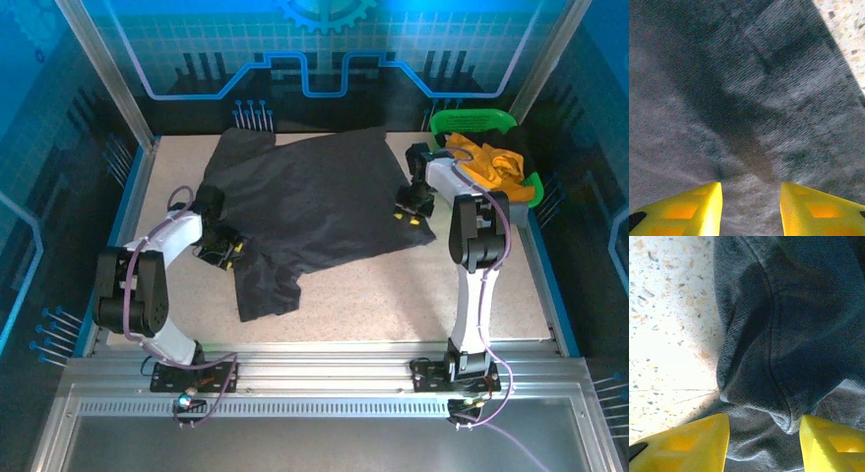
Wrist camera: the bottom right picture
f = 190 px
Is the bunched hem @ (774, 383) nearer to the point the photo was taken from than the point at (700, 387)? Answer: Yes.
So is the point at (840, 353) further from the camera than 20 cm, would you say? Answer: No.
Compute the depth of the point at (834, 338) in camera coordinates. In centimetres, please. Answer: 8.5 cm or so.
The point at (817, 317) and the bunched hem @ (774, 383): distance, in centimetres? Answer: Close to 3.4 cm.
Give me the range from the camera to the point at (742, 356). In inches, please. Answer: Around 3.4 in.
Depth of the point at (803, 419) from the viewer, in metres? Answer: Somewhere near 0.084 m.
